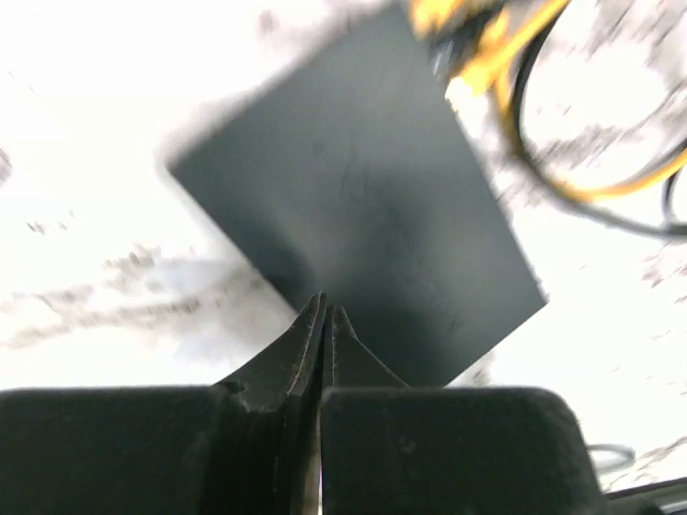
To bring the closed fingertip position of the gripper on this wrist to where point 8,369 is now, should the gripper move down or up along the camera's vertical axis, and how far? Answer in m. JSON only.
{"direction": "down", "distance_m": 0.024}

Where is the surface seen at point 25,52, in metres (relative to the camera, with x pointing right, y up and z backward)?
(-0.104, 0.068, -0.134)

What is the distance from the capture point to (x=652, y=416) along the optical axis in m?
0.328

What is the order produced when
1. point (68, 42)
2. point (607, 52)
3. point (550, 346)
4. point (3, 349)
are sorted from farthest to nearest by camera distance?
point (550, 346), point (607, 52), point (3, 349), point (68, 42)

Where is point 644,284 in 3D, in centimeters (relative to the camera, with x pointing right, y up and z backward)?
(19.4, -1.4, -27.1)

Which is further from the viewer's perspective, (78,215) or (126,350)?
(126,350)

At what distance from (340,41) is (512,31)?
9.2 centimetres

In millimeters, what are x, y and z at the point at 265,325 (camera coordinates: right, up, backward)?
(-37, -29, -195)

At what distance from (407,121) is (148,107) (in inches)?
3.71

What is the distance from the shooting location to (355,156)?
6.09 inches

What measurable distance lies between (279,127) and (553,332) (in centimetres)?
20.9

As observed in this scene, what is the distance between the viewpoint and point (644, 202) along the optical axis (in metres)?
0.246

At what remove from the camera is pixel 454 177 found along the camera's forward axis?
0.169 meters

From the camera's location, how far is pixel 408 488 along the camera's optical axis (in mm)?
30

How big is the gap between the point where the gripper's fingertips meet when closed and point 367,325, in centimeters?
3.6

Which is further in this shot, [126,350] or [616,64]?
[616,64]

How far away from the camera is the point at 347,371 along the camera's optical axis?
0.085 meters

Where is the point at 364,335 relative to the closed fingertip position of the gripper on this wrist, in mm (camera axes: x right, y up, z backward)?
(14, -13, -33)

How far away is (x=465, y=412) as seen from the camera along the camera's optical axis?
33 millimetres

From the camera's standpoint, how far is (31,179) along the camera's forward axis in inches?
5.76

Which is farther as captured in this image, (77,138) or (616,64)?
(616,64)

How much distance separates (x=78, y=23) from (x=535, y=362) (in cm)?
28.0

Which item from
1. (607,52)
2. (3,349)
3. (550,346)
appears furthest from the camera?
(550,346)

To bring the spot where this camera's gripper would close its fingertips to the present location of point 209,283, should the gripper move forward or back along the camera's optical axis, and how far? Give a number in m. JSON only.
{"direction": "forward", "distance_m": 0.030}

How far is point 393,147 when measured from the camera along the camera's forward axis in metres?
0.157

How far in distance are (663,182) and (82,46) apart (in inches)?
11.67

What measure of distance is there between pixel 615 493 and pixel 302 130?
0.397 metres
